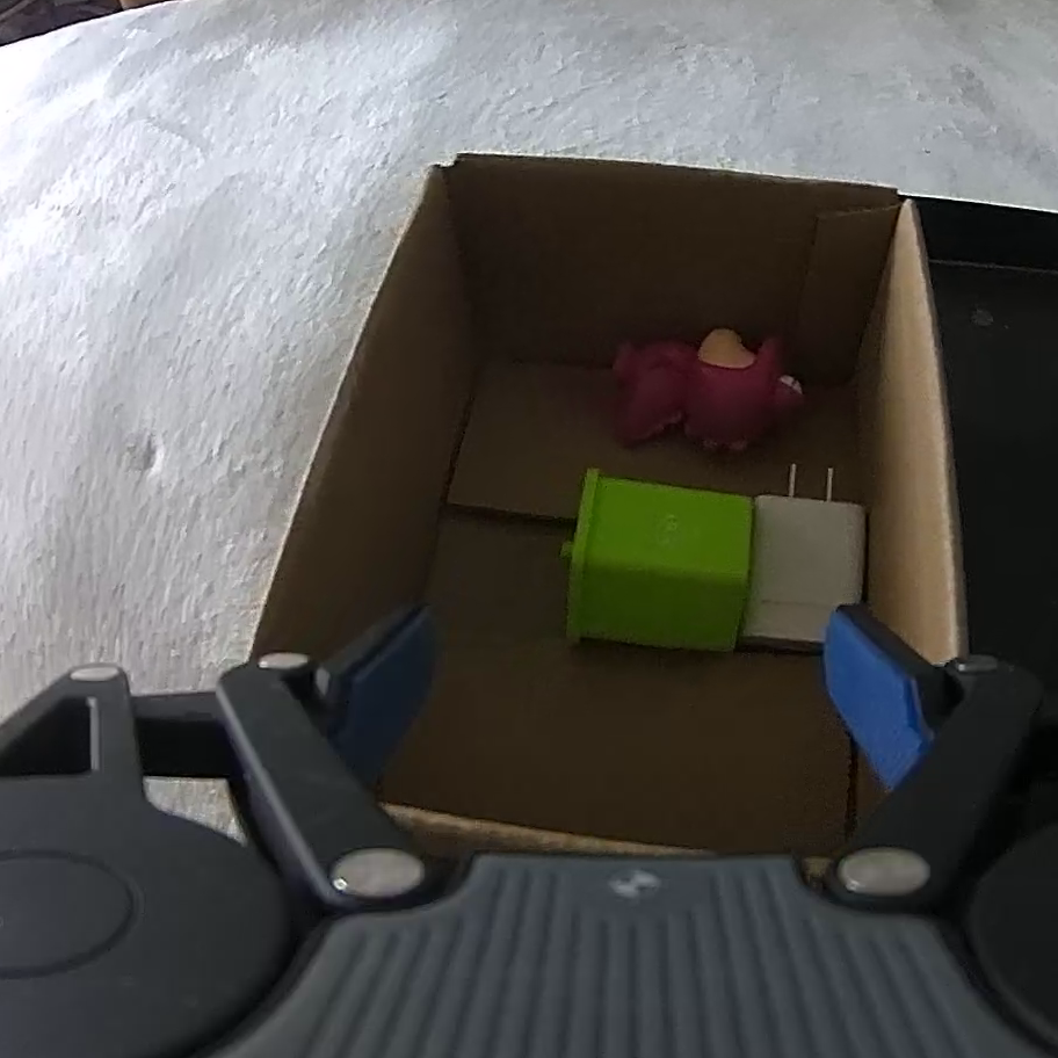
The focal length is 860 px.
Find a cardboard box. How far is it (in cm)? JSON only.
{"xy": [478, 398], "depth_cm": 32.9}
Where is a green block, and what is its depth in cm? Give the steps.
Position in the image: (658, 560)
Opposite edges: (564, 554), (749, 567)
Apparent size = sqrt((749 - 564)^2 + (567 - 554)^2) = 185 px
Physical size: about 5.2 cm
Distance = focal length * physical size / apparent size = 860 * 5.2 / 185 = 24.2 cm
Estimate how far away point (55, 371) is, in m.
0.381
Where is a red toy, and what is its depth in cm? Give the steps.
Position in the image: (723, 392)
Opposite edges: (622, 390), (801, 390)
Apparent size = 801 - 622 = 179 px
Physical size: about 6.3 cm
Distance = focal length * physical size / apparent size = 860 * 6.3 / 179 = 30.3 cm
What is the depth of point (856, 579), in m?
0.261
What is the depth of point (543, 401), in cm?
32.8
